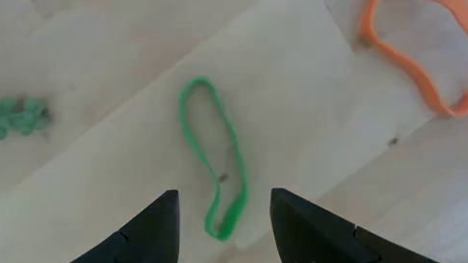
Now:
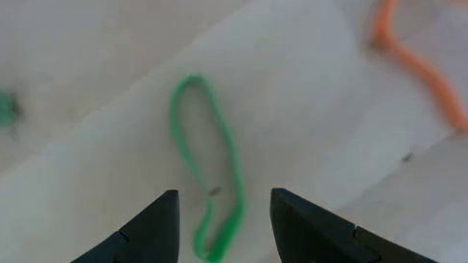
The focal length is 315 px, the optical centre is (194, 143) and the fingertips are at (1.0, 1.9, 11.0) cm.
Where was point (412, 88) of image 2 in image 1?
[395, 79]
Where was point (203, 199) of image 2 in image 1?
[212, 185]
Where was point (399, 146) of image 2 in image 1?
[385, 131]
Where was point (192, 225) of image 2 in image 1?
[203, 209]
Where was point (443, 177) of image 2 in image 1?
[426, 157]
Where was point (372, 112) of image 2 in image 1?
[360, 101]
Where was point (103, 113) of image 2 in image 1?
[121, 113]
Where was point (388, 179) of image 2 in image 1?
[376, 160]
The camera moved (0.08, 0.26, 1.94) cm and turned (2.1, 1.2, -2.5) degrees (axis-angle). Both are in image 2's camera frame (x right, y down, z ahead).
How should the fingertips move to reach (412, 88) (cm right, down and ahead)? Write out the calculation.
Match in image 1: (395, 79)
Lens distortion: small
Without the rotation = (395, 79) rotated by (-2.1, -1.2, 2.5) degrees = (387, 100)
Parallax in x = 387 - 412 = -25 px
Pixels from centre = 387 - 194 = 193 px
Depth = (focal length × move right - pixels from centre × move ahead) / parallax = (315 × 0.08 - 193 × 1.94) / (-25) = (25.2 - 374.42) / (-25) = -349.22 / (-25) = 14.0 cm
Right of the camera = (x - centre x) × depth / focal length = (412 - 194) × 14.0 / 315 = 9.7 cm
Down from the camera = (y - centre y) × depth / focal length = (88 - 143) × 14.0 / 315 = -2.4 cm
Offset = (right, down, depth) - fingertips = (9.7, -2.4, 14.0) - (1.0, 1.9, 11.0) = (8.7, -4.3, 3.0) cm
Between the fingers? no
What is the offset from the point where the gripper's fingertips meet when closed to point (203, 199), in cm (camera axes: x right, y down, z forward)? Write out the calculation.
Match in image 1: (212, 185)
Lens distortion: small
Without the rotation = (212, 185) rotated by (-2.1, -1.2, 2.5) degrees = (203, 197)
Parallax in y = 197 - 199 = -2 px, too small to triangulate
Depth by eye ≈ 13.9 cm
Right of the camera = (x - centre x) × depth / focal length = (203 - 194) × 13.9 / 315 = 0.4 cm
Down from the camera = (y - centre y) × depth / focal length = (199 - 143) × 13.9 / 315 = 2.5 cm
Offset = (right, down, depth) - fingertips = (0.4, 2.5, 13.9) - (1.0, 1.9, 11.0) = (-0.6, 0.6, 2.9) cm
Between the fingers? no
